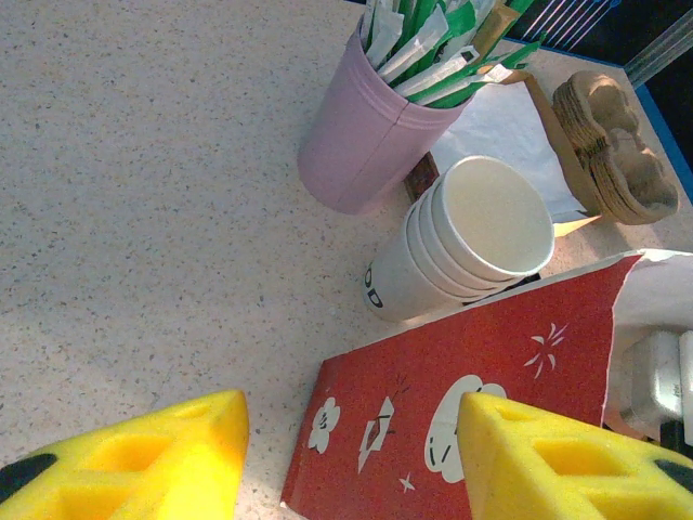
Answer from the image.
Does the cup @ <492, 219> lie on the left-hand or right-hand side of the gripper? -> right
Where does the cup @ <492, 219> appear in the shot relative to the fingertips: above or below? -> above
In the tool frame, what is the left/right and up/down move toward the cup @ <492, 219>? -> right: 102 mm, down: 42 mm
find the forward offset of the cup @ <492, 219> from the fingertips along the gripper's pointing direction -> 224 mm
